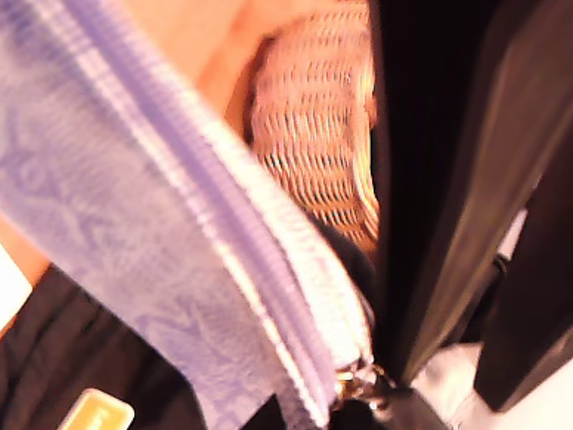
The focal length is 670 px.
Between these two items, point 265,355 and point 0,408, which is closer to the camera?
point 265,355

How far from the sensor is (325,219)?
54.0 centimetres

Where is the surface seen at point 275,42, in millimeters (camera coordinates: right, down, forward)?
(-9, -151, 599)

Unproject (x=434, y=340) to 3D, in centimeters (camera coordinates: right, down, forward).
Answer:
(2.6, 2.2, 11.3)

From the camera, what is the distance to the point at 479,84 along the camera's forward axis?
9.4 cm

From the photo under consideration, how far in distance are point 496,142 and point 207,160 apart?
0.136ft

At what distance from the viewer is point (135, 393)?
0.46 metres

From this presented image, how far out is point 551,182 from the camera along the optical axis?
0.14 metres

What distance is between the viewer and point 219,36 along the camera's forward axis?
551 millimetres

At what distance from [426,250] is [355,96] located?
1.352 feet

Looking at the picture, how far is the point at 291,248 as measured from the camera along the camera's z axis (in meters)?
0.10

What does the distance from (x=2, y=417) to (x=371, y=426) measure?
1.079 feet

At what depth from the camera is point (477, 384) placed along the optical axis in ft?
0.44

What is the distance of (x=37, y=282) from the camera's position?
40.8 centimetres

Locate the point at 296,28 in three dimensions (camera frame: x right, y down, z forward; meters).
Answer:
(0.008, -0.160, 0.591)

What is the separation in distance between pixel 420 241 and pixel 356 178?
16.05 inches

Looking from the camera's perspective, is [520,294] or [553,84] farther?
[520,294]

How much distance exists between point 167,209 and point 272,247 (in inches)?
0.64

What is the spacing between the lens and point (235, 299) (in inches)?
3.87

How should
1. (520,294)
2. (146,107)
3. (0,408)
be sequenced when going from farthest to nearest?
(0,408) → (520,294) → (146,107)

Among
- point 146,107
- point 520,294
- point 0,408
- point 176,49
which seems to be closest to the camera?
point 146,107

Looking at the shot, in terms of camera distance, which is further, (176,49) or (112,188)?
(176,49)

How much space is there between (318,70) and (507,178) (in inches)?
17.86
